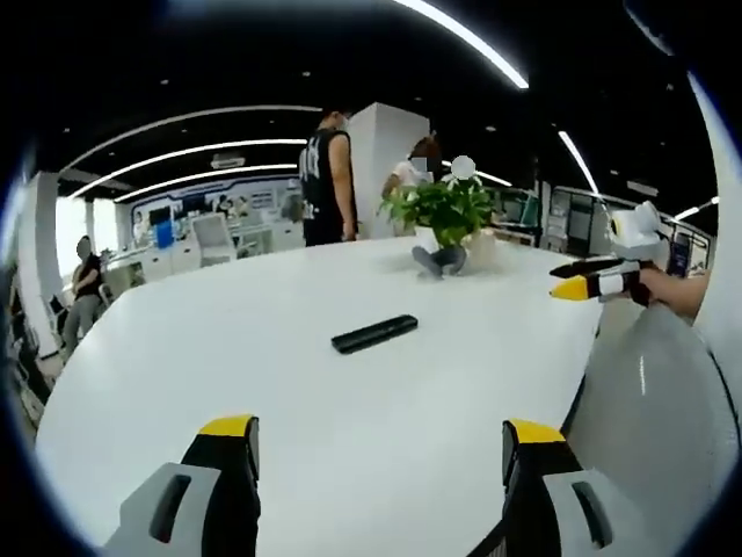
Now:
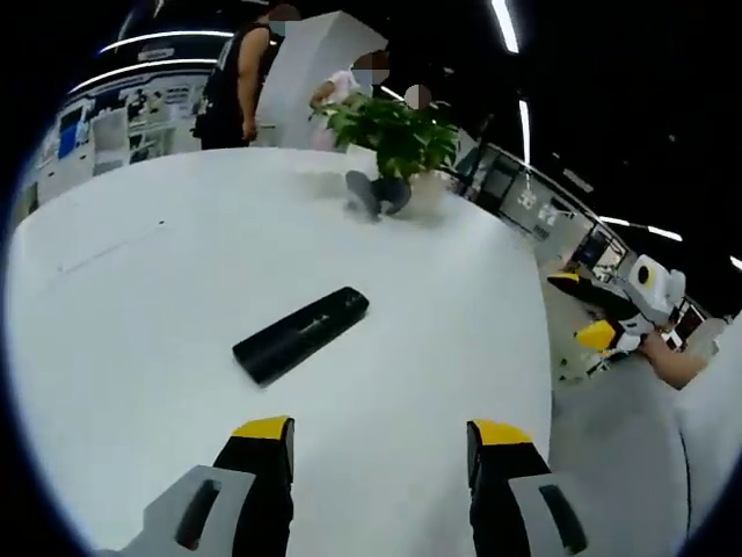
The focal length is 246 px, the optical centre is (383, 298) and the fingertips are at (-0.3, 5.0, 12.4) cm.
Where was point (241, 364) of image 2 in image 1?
[337, 345]
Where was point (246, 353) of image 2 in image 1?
[340, 339]
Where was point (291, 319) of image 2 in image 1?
[371, 328]
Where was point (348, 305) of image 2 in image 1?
[403, 324]
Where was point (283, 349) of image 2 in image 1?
[366, 340]
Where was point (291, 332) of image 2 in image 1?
[371, 332]
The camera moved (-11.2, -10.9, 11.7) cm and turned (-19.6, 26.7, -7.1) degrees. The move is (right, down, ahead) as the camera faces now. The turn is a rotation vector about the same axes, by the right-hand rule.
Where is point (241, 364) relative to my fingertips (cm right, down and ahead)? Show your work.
Same point in image 1: (337, 345)
Lens distortion: significant, but it mostly cancels in the depth
With the camera's turn undone = (337, 345) rotated by (19.6, -26.7, 7.1) degrees = (194, 243)
Disparity in y = 243 − 364 = -121 px
Pixels from centre = 243 − 298 = -55 px
Depth = (focal length × move down − pixels from centre × move ahead) ÷ disparity = (246 × (-10.9) − (-55) × 11.7) ÷ (-121) = (-2681.4 − (-643.5)) ÷ (-121) = -2037.9 ÷ (-121) = 16.8 cm
Right of the camera ≈ -11.3 cm
Down from the camera ≈ 5.4 cm
Offset = (right, down, depth) − fingertips = (-11.3, 5.4, 16.8) − (-0.3, 5.0, 12.4) = (-11.0, 0.4, 4.4) cm
Between the fingers? no
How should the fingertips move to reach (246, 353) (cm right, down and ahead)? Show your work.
Same point in image 1: (340, 339)
Lens distortion: significant, but it mostly cancels in the depth
With the camera's turn undone = (340, 339) rotated by (19.6, -26.7, 7.1) degrees = (198, 237)
Disparity in y = 237 − 353 = -116 px
Pixels from centre = 237 − 298 = -61 px
Depth = (focal length × move down − pixels from centre × move ahead) ÷ disparity = (246 × (-10.9) − (-61) × 11.7) ÷ (-116) = (-2681.4 − (-713.7)) ÷ (-116) = -1967.7 ÷ (-116) = 17.0 cm
Right of the camera ≈ -10.9 cm
Down from the camera ≈ 4.4 cm
Offset = (right, down, depth) − fingertips = (-10.9, 4.4, 17.0) − (-0.3, 5.0, 12.4) = (-10.6, -0.6, 4.6) cm
Between the fingers? no
